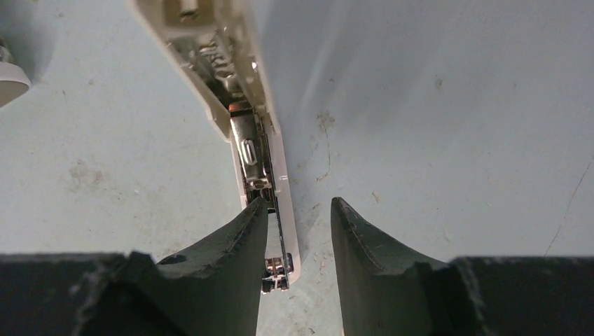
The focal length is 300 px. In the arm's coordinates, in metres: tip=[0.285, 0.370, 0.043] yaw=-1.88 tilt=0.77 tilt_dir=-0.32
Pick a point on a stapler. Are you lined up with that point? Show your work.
Stapler: at (255, 161)
Where the gripper would land if lowered vertically: (298, 191)
Error right in the image ≈ -0.020 m
Error up in the image ≈ 0.022 m
Image right, in the arm's axes = (cos(yaw), sin(yaw)) = (cos(-1.88), sin(-1.88)) = (-0.304, -0.953)
Image up, in the arm's axes = (-sin(yaw), cos(yaw)) = (0.953, -0.304)
Move = error right * image right + error up * image up = -0.020 * (-0.304, -0.953) + 0.022 * (0.953, -0.304) = (0.027, 0.012) m
New position = tip + move = (0.285, 0.370) + (0.027, 0.012) = (0.312, 0.382) m
Length of the move = sqrt(0.027^2 + 0.012^2) = 0.030 m
Lined up (within 0.02 m)? 0.030 >= 0.02, so no
